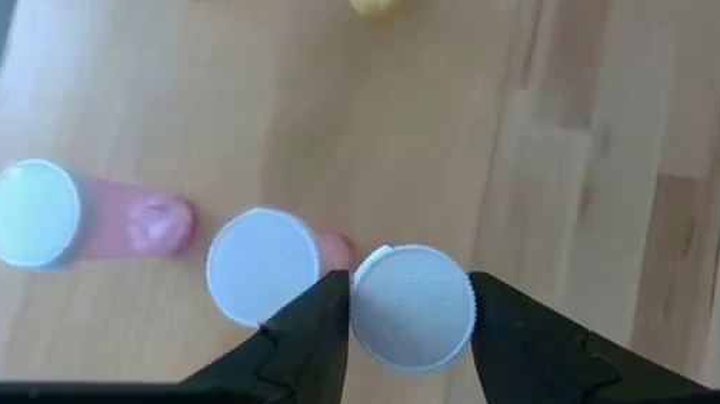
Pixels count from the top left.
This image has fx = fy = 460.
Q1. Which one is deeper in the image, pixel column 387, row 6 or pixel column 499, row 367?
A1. Pixel column 387, row 6.

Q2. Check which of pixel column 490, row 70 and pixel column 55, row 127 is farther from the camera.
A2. Pixel column 55, row 127.

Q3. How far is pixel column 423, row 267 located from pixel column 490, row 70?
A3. Approx. 9.3 centimetres.

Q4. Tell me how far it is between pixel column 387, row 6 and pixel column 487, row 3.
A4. Approx. 3.5 centimetres.

